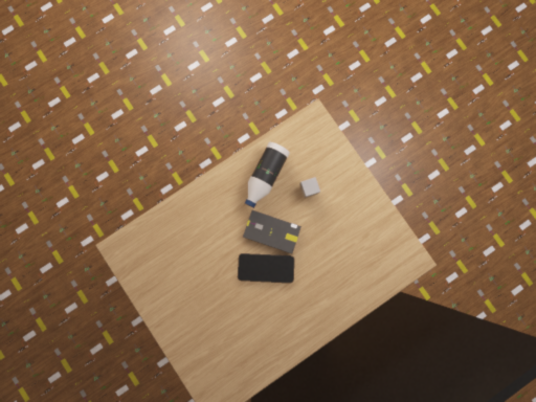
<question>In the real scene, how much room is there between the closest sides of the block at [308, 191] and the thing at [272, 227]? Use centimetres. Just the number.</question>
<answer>7.8</answer>
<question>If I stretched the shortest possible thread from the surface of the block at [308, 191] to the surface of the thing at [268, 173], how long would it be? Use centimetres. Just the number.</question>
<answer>6.2</answer>
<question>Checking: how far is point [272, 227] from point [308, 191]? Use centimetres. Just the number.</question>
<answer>13.9</answer>
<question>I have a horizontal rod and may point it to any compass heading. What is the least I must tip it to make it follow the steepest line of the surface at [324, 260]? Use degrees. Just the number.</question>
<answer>0</answer>
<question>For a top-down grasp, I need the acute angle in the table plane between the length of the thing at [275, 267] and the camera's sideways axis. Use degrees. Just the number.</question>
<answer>3</answer>
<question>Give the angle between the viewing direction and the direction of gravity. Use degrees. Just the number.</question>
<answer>6</answer>
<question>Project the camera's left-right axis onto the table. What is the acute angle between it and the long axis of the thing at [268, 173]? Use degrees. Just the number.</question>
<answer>63</answer>
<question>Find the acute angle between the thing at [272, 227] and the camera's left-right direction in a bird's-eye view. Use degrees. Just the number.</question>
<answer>19</answer>
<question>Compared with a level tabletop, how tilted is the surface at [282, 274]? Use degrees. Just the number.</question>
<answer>0</answer>
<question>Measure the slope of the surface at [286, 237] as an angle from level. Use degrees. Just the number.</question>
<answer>0</answer>
